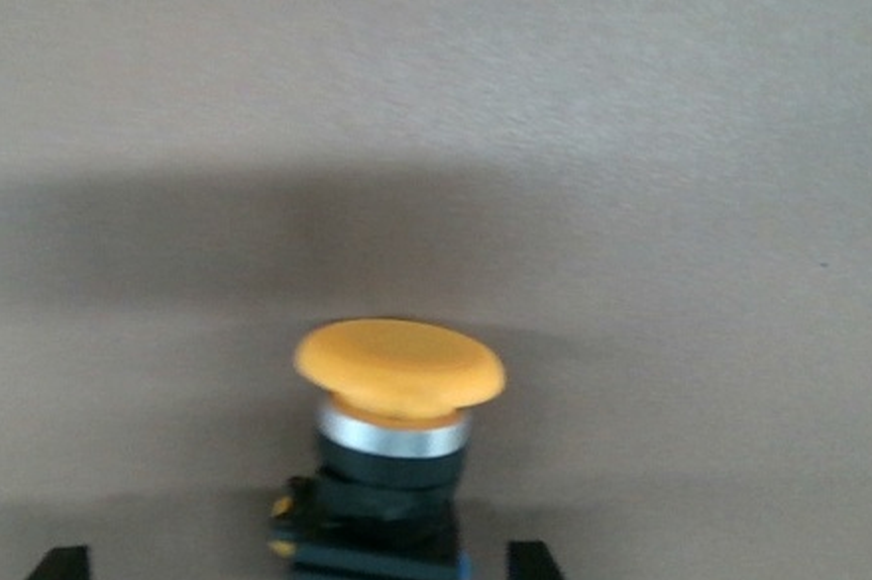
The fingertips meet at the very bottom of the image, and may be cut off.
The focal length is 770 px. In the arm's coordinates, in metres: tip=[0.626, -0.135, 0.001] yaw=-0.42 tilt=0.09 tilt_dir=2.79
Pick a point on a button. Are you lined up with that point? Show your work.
Button: pixel (383, 537)
Going straight down, the gripper lands at: (299, 563)
Gap right in the picture ~ 0.018 m
Gap up in the picture ~ 0.014 m
Picture right, in the arm's axes = (cos(yaw), sin(yaw)) = (cos(-0.42), sin(-0.42)) = (0.913, -0.408)
Picture up, in the arm's axes = (-sin(yaw), cos(yaw)) = (0.408, 0.913)
Move = gap right * picture right + gap up * picture up = 0.018 * (0.913, -0.408) + 0.014 * (0.408, 0.913) = (0.022, 0.005) m
Target = tip + move = (0.626, -0.135) + (0.022, 0.005) = (0.648, -0.130) m
Distance to move = sqrt(0.022**2 + 0.005**2) = 0.023 m
Lined up (within 0.02 m)? 0.023 >= 0.02, so no
